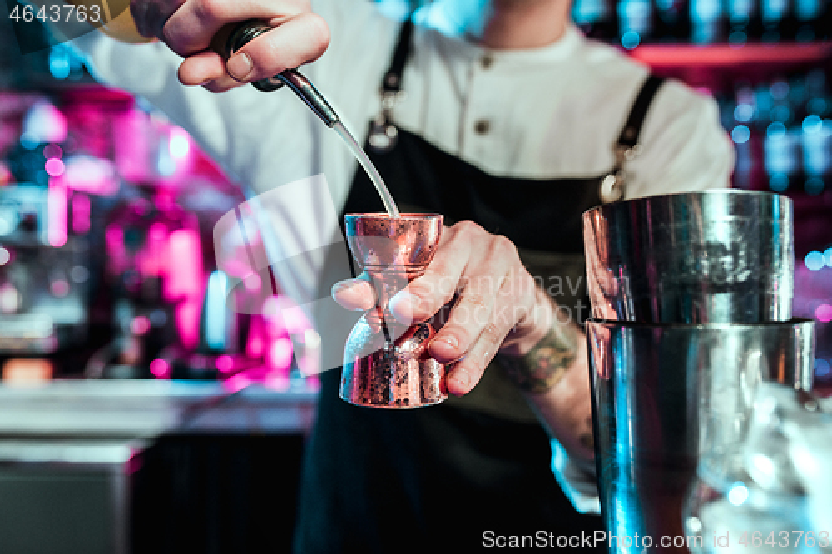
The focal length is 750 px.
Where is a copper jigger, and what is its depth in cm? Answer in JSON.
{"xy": [378, 331], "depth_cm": 33.2}
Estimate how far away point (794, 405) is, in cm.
27.7
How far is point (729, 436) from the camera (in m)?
0.281
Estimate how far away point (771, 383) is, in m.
0.281
